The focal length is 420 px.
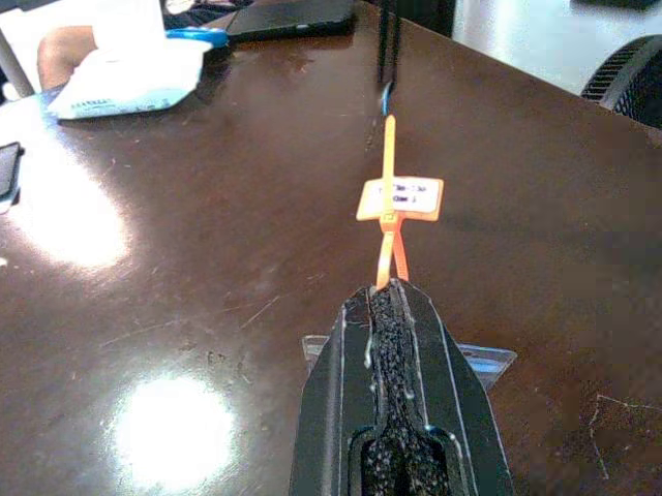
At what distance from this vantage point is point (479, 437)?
0.213 ft

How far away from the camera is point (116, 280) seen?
0.301 meters

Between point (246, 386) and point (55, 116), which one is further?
point (55, 116)

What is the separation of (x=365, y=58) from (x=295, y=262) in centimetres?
27.1

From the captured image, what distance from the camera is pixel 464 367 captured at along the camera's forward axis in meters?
0.076

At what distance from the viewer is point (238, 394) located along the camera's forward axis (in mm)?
239

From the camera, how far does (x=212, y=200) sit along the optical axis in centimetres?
34.3

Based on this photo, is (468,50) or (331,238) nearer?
(331,238)

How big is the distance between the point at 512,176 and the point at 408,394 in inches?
11.26

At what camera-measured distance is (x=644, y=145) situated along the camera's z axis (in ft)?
1.037

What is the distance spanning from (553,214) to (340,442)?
27.6 centimetres

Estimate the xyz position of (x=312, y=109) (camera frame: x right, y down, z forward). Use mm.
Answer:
(-21, -134, 406)

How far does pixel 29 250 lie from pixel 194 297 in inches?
6.21

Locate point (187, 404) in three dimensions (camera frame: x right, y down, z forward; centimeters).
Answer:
(-8.3, 8.9, 23.8)

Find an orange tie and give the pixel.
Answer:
(390, 176)

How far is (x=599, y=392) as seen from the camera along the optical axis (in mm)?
216

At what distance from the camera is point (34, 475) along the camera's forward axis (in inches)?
8.80

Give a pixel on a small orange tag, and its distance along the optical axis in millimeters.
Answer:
(403, 197), 120 millimeters

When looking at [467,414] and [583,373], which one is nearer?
[467,414]
